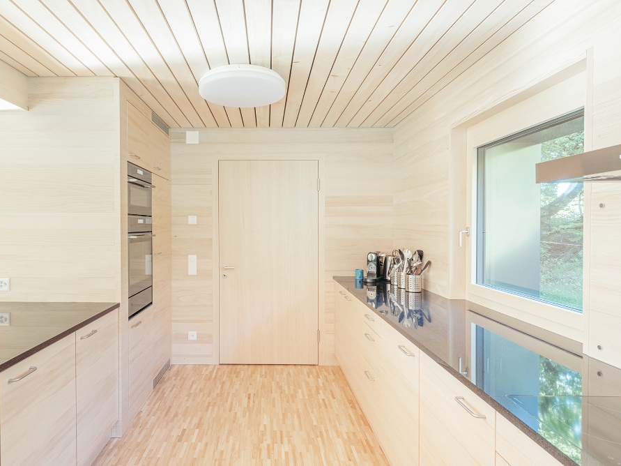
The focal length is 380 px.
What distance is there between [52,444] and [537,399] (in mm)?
1909

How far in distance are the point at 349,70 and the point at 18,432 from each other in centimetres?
234

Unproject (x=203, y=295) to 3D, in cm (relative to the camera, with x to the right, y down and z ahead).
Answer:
(-103, 60, 366)

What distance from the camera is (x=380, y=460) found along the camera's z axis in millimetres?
2181

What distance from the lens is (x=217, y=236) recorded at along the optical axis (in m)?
3.68

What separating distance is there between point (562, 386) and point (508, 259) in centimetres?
108

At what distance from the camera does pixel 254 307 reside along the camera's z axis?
372 centimetres

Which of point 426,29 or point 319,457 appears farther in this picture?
point 319,457

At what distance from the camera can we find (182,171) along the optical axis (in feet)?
12.0

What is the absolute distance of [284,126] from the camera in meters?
3.64

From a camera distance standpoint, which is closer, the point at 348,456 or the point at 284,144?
the point at 348,456

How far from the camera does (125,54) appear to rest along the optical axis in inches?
80.6

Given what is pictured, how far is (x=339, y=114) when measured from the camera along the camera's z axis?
10.6ft

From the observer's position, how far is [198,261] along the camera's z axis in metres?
3.66

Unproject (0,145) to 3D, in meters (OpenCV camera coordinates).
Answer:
(-1.93, -0.54, 2.34)

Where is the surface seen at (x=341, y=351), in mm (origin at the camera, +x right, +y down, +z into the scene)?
(273, 1065, 3414)

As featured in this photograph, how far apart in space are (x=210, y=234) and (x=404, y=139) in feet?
6.57

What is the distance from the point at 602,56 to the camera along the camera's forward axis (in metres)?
1.34

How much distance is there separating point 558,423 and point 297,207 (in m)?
2.99

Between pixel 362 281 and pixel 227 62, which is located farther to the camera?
pixel 362 281

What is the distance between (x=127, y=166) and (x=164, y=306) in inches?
55.8

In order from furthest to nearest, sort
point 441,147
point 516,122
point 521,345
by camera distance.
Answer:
point 441,147 → point 516,122 → point 521,345

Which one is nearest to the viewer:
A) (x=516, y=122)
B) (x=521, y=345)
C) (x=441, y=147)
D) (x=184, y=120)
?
(x=521, y=345)
